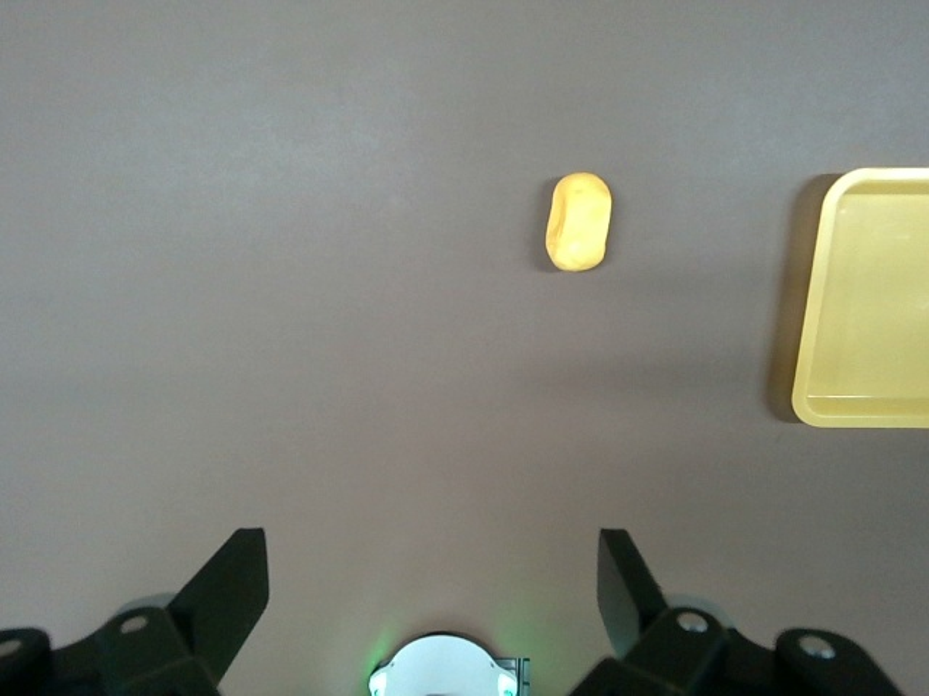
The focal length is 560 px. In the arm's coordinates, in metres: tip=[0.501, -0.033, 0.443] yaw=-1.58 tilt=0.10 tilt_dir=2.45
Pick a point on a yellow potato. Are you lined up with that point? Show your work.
Yellow potato: at (578, 218)
Where the gripper would land: (485, 343)
Offset right in the image ≈ 0.090 m
Offset up in the image ≈ 0.126 m
Image right, in the arm's axes = (cos(yaw), sin(yaw)) = (cos(-1.58), sin(-1.58)) = (-0.009, -1.000)
Image up, in the arm's axes = (-sin(yaw), cos(yaw)) = (1.000, -0.009)
Move = offset right × image right + offset up × image up = 0.090 × (-0.009, -1.000) + 0.126 × (1.000, -0.009) = (0.125, -0.091) m
Goal = tip + move = (0.501, -0.033) + (0.125, -0.091) = (0.626, -0.124) m
Length of the move = √(0.125² + (-0.091)²) = 0.155 m
Lined up (within 0.02 m)? 0.155 ≥ 0.02, so no
